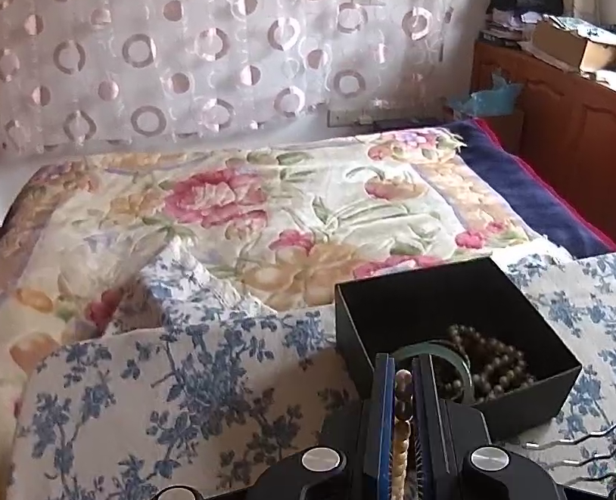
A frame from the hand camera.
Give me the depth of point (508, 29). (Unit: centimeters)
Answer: 189.5
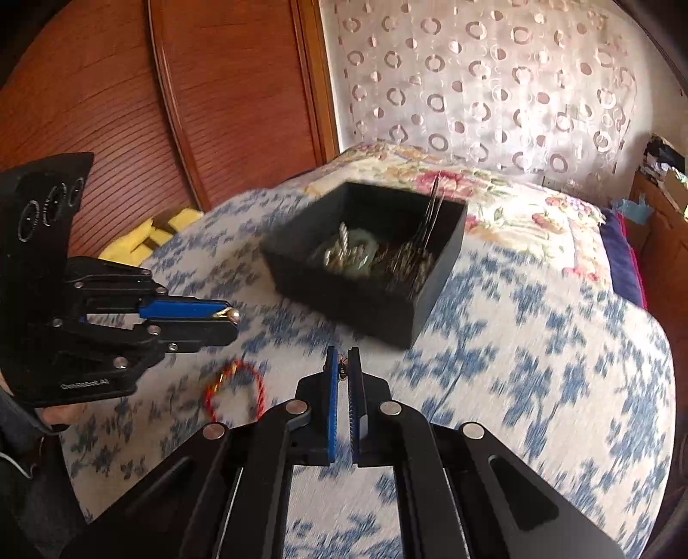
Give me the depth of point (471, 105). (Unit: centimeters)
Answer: 135.5
